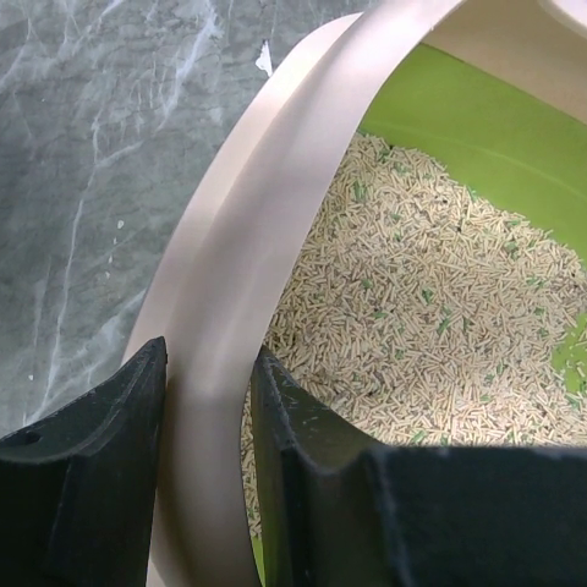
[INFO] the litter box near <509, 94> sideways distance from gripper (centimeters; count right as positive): +15.1
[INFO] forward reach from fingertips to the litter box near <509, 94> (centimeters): 16.3
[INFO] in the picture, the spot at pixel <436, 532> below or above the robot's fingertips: below
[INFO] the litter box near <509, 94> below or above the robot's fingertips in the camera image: above
